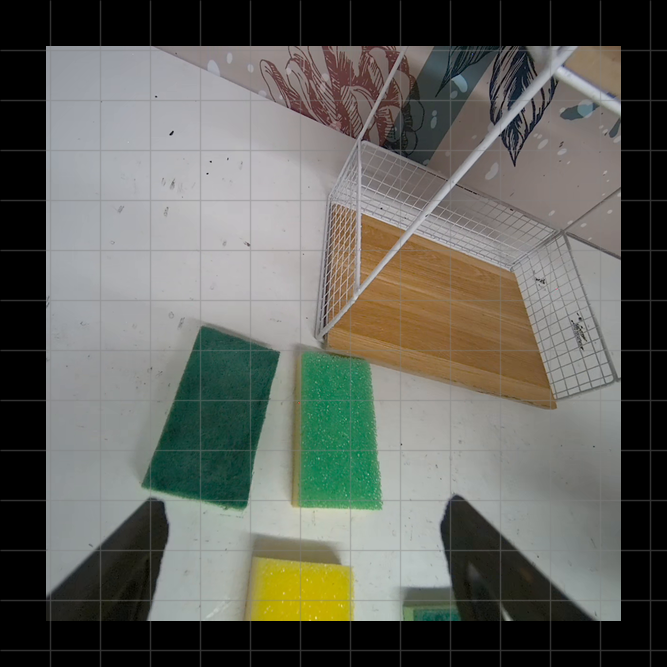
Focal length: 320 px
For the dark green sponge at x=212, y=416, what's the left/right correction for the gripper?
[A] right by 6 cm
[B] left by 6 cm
B
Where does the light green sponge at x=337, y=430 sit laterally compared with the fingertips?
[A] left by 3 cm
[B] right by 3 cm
B
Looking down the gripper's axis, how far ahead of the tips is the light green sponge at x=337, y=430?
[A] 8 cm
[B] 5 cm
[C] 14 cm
C
